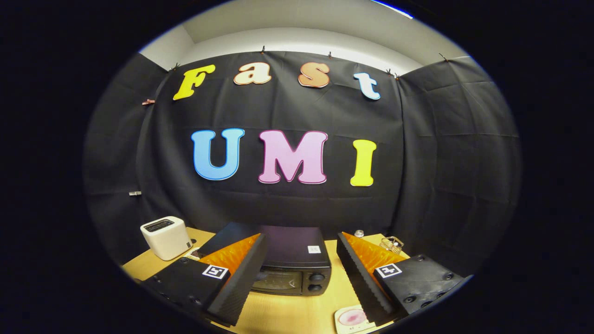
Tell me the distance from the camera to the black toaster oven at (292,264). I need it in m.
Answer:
About 0.275 m from the camera.
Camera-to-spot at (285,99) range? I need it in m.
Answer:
Somewhere near 0.771 m.
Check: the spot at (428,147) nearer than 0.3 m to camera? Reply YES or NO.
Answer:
NO.
